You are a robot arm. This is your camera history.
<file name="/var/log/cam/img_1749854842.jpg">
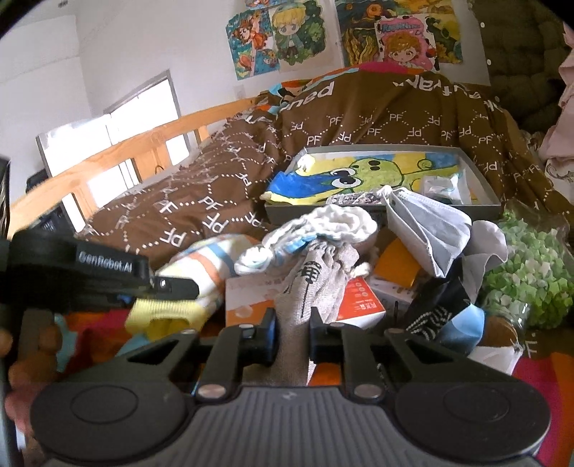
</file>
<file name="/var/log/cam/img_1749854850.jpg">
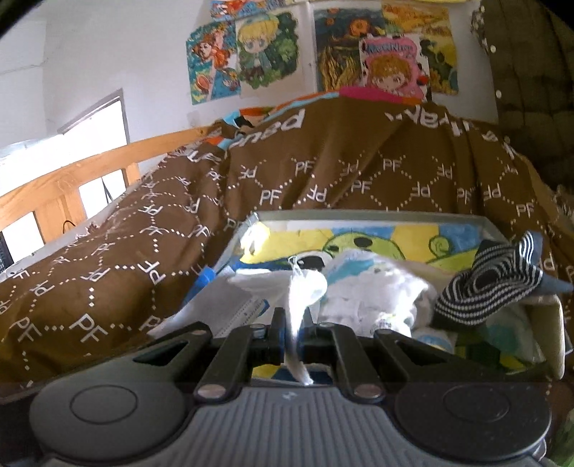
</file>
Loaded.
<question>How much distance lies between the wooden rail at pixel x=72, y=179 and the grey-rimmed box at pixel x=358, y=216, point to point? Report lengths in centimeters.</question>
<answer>54.9 cm</answer>
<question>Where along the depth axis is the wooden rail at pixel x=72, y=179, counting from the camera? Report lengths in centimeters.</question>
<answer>39.0 cm</answer>
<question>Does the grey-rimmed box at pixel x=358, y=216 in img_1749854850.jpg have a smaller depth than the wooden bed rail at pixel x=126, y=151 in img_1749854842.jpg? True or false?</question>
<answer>True</answer>
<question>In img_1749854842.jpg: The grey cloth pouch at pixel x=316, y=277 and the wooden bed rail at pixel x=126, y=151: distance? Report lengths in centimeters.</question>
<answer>62.1 cm</answer>
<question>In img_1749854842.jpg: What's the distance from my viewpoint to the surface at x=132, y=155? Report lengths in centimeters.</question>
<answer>55.0 cm</answer>
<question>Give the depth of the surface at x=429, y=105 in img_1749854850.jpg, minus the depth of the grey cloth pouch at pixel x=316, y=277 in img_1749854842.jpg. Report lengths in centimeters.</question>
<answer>33.0 cm</answer>
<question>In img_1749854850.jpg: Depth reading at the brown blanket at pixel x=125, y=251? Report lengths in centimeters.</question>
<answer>27.9 cm</answer>
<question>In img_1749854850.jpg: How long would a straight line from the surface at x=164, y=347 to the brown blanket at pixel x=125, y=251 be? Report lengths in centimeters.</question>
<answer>26.1 cm</answer>
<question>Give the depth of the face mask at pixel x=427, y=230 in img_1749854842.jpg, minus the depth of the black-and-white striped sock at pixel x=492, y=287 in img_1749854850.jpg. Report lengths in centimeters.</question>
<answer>6.7 cm</answer>
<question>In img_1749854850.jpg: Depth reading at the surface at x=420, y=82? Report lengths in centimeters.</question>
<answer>72.1 cm</answer>
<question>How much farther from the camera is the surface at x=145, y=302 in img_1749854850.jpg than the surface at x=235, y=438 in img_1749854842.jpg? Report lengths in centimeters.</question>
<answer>20.9 cm</answer>
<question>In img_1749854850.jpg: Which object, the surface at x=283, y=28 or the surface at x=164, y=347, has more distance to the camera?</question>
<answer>The surface at x=283, y=28</answer>
